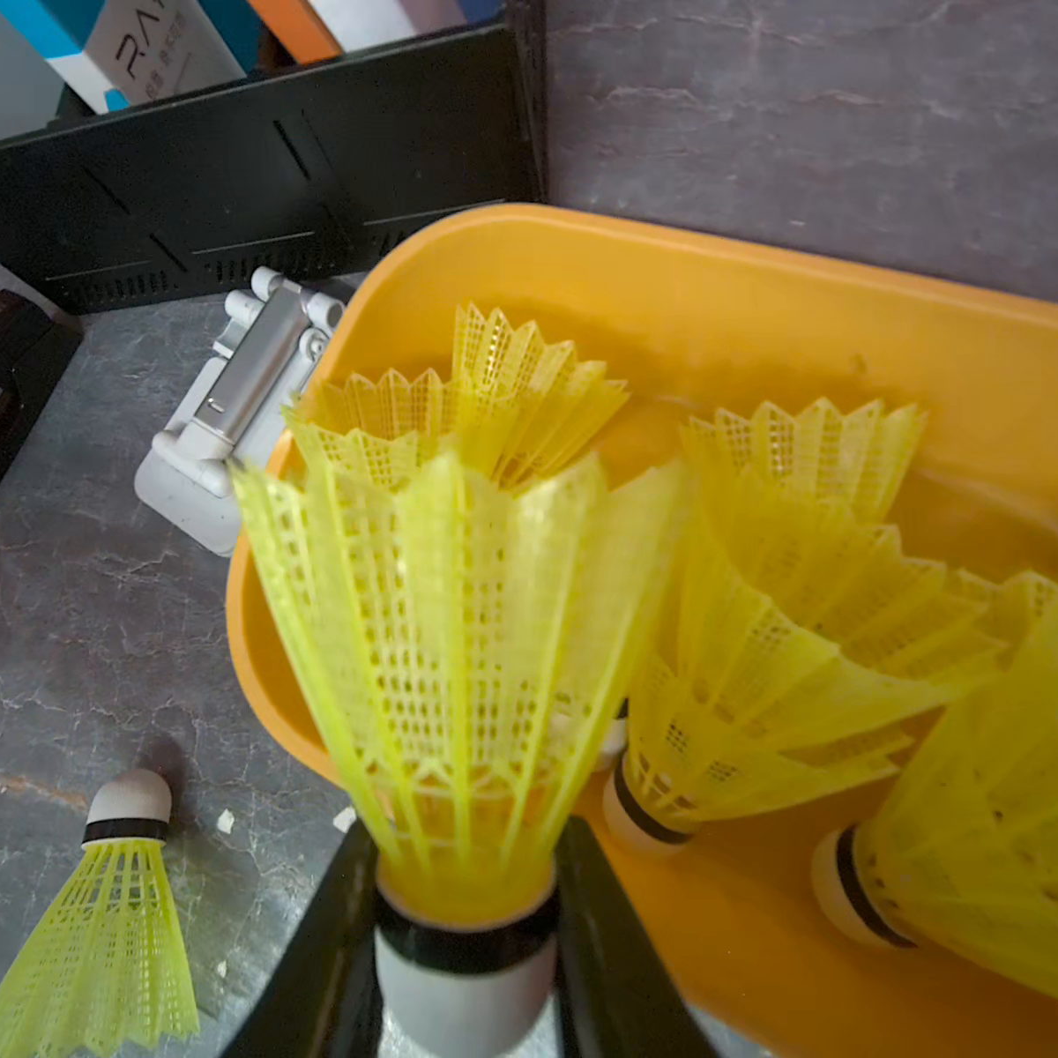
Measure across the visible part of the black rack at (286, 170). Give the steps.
Physical size ≈ 7.9 cm
Opposite edges: (212, 88), (251, 272)
Apparent size = √((251 - 212)² + (272 - 88)²) = 188 px
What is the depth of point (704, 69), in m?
0.26
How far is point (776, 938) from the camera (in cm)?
15.1
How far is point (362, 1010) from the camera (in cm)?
7.6
